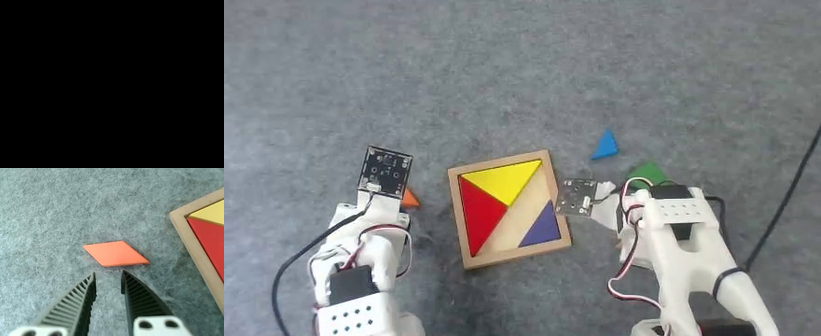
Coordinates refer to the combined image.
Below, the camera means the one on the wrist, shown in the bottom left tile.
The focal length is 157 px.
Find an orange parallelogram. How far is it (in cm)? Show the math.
Pixel: (115, 253)
Edges: (115, 241), (116, 266)
Span in pixels = sqrt((116 - 115)^2 + (266 - 241)^2) = 25 px
True span ≈ 2.5 cm
Depth = focal length * true span / span in pixels = 157 * 2.5 / 25 = 15.7 cm
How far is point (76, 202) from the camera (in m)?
0.20
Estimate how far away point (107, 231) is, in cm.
17.4
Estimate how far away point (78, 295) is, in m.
0.10
